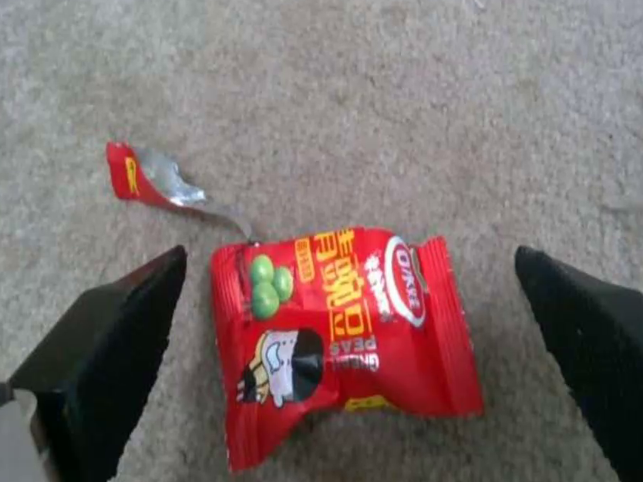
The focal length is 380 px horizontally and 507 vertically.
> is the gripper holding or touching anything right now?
no, the black fingers are open on either side of the packet and don't seem to be touching it.
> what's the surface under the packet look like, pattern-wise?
speckled grey-beige
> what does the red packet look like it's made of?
thin shiny plastic or foil
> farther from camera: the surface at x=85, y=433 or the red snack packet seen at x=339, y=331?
red snack packet seen at x=339, y=331
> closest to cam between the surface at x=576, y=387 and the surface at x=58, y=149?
surface at x=576, y=387
